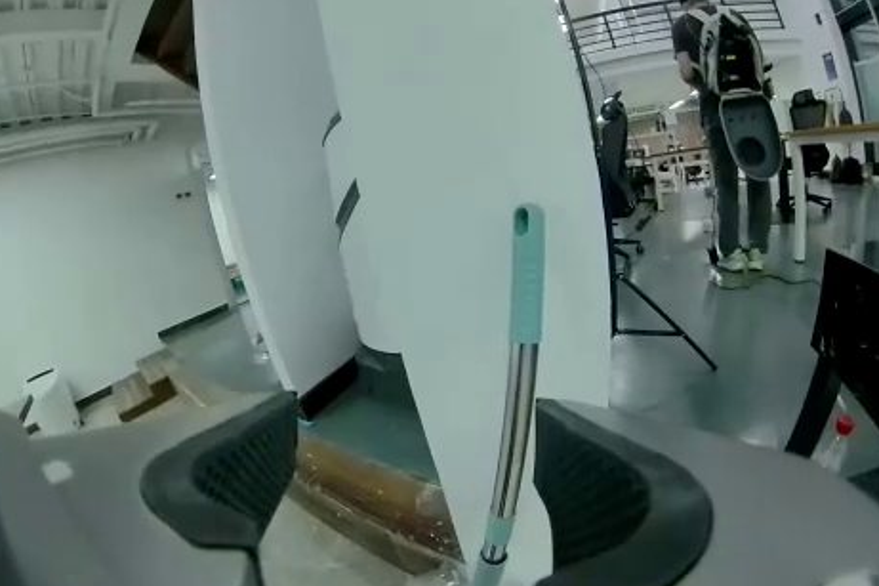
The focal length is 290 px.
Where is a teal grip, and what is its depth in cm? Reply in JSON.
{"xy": [531, 220], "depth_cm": 19.1}
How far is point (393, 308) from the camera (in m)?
0.295
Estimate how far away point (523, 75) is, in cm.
16.7
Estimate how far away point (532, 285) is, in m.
0.194
